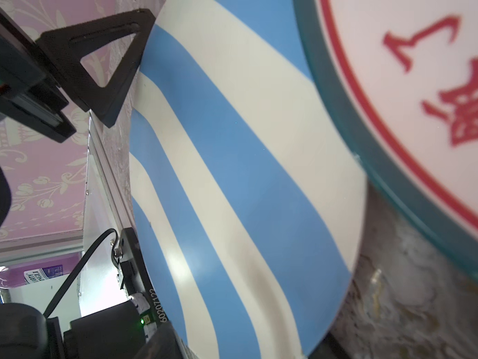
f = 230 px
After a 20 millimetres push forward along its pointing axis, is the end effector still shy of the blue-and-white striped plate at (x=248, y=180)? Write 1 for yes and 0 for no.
1
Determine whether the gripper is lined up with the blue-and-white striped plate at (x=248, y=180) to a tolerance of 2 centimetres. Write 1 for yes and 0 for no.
0
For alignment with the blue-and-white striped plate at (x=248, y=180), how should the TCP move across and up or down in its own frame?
5 millimetres to the right, then 48 millimetres up
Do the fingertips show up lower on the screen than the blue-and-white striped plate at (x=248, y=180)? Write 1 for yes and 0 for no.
1
